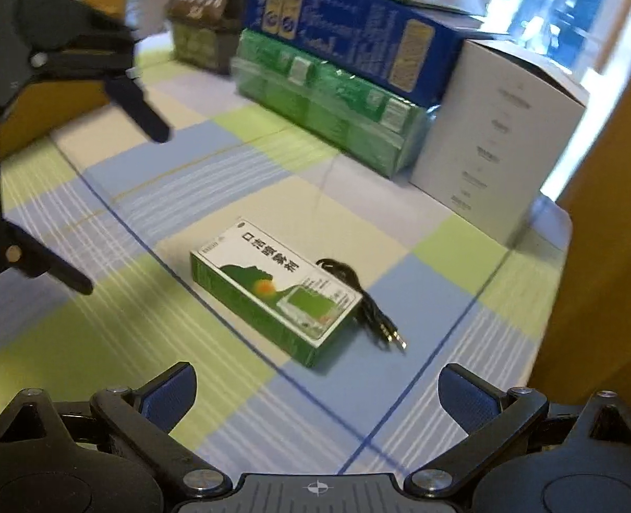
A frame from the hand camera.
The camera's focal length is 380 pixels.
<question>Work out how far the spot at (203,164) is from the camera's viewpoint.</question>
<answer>about 38.4 centimeters</answer>
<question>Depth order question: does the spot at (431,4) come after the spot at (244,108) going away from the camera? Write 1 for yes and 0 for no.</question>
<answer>0</answer>
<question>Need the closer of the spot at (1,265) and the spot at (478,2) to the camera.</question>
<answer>the spot at (1,265)</answer>
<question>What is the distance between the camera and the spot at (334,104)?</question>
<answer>about 41.4 centimeters</answer>
